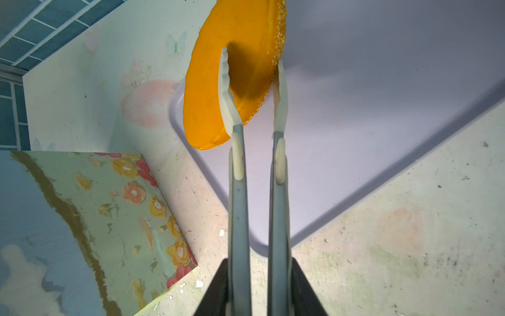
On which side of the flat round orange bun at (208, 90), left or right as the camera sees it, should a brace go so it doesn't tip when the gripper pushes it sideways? left
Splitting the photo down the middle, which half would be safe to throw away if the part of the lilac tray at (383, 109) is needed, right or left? left
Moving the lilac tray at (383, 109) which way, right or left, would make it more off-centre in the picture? right
